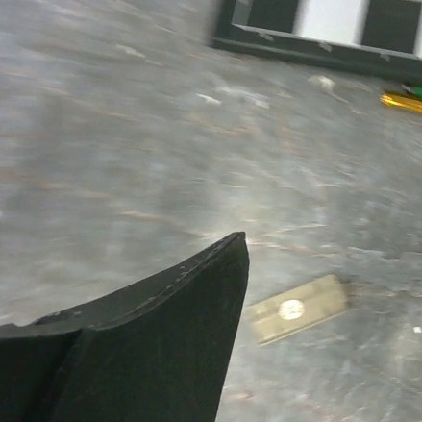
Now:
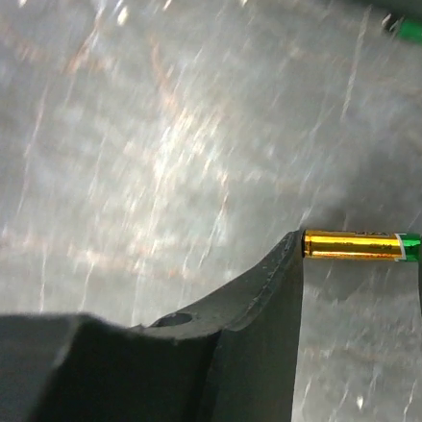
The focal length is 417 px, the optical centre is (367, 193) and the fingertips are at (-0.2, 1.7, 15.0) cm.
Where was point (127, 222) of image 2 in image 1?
[264, 218]
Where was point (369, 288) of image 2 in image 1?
[414, 248]
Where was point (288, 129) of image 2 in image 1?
[356, 155]
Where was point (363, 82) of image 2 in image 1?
[396, 123]
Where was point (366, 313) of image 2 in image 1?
[413, 265]
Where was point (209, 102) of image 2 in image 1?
[309, 144]
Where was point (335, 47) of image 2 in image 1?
[379, 107]
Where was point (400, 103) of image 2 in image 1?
[419, 132]
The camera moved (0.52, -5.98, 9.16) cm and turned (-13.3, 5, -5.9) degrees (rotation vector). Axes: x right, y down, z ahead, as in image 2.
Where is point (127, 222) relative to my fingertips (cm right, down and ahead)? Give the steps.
Match in image 1: (264, 218)
Lens distortion: small
With the camera's turn undone = (264, 218) rotated by (13.3, -5, 5.9) degrees = (225, 107)
Disparity in y = 107 - 222 = -115 px
Pixels from centre = 107 - 193 = -86 px
Depth = (focal length × move down - pixels from centre × move ahead) / disparity = (417 × (-5.98) - (-86) × 9.16) / (-115) = (-2493.66 - (-787.76)) / (-115) = -1705.9 / (-115) = 14.8 cm
Right of the camera = (x - centre x) × depth / focal length = (127 - 367) × 14.8 / 417 = -8.5 cm
Down from the camera = (y - centre y) × depth / focal length = (222 - 193) × 14.8 / 417 = 1.0 cm
From the fingertips = (right, down, depth) - fingertips = (-8.5, 1.0, 14.8) - (-0.2, 1.7, 15.0) = (-8.3, -0.7, -0.2) cm
Between the fingers? no
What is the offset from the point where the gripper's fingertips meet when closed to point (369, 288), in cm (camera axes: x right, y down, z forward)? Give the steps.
Match in image 1: (414, 248)
Lens distortion: small
With the camera's turn undone = (414, 248) rotated by (13.3, -5, 5.9) degrees = (376, 153)
Disparity in y = 153 - 288 = -135 px
Pixels from centre = 153 - 193 = -40 px
Depth = (focal length × move down - pixels from centre × move ahead) / disparity = (417 × (-5.98) - (-40) × 9.16) / (-135) = (-2493.66 - (-366.4)) / (-135) = -2127.26 / (-135) = 15.8 cm
Right of the camera = (x - centre x) × depth / focal length = (369 - 367) × 15.8 / 417 = 0.1 cm
Down from the camera = (y - centre y) × depth / focal length = (288 - 193) × 15.8 / 417 = 3.6 cm
From the fingertips = (right, down, depth) - fingertips = (0.1, 3.6, 15.8) - (-0.2, 1.7, 15.0) = (0.3, 1.9, 0.8) cm
Between the fingers? maybe
